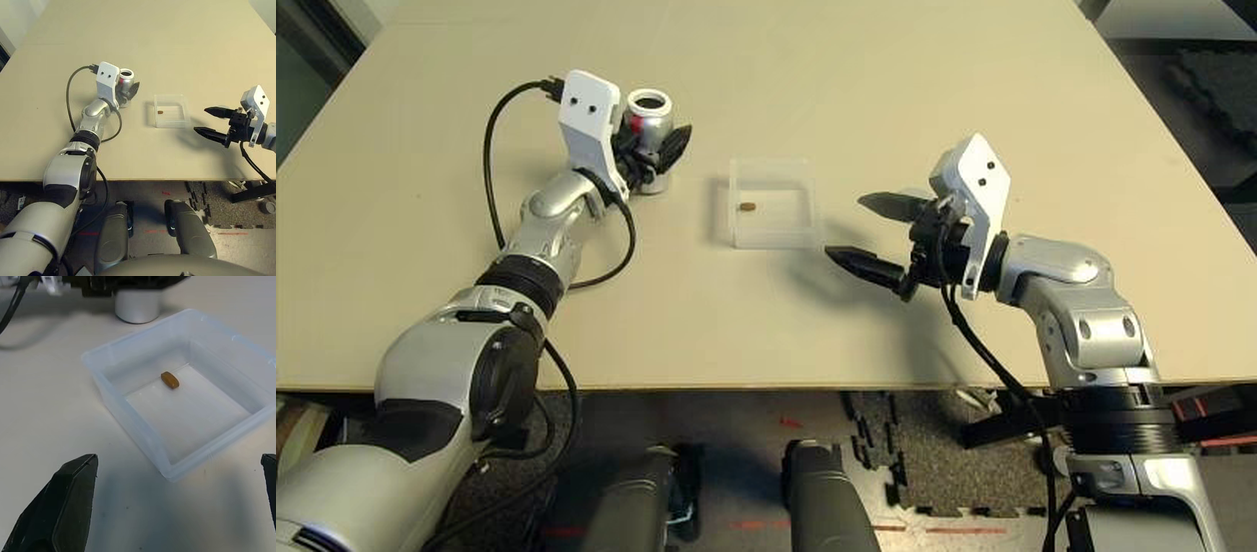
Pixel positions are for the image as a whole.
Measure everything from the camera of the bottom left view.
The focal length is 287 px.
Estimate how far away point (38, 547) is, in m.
0.07
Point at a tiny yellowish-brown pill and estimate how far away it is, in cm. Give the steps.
Pixel: (169, 380)
Edges: (162, 373), (177, 388)
Span in pixels = sqrt((177 - 162)**2 + (388 - 373)**2) = 21 px
True span ~ 1.7 cm
Depth = focal length * true span / span in pixels = 287 * 1.7 / 21 = 23.2 cm
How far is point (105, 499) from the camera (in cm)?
18.6
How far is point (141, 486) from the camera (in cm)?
19.0
